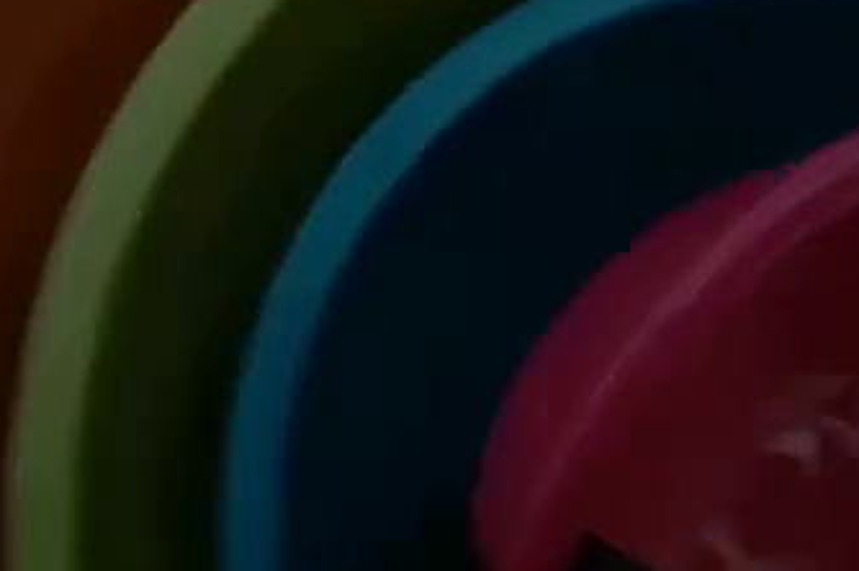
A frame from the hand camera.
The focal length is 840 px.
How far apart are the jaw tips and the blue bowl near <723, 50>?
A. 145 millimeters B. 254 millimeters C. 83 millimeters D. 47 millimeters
C. 83 millimeters
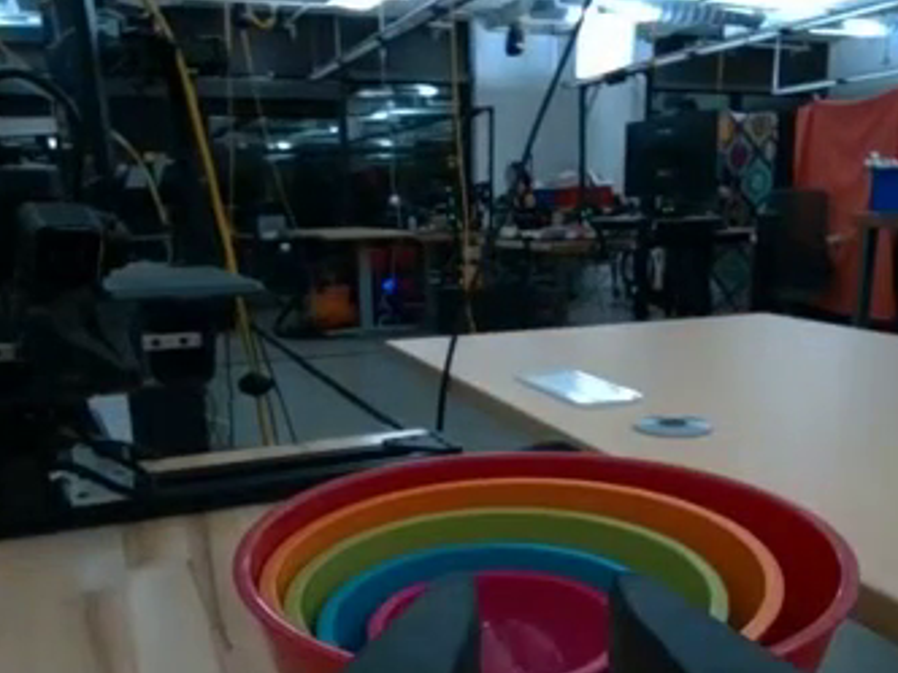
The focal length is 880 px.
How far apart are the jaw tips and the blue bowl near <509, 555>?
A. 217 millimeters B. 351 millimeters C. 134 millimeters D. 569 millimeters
B. 351 millimeters
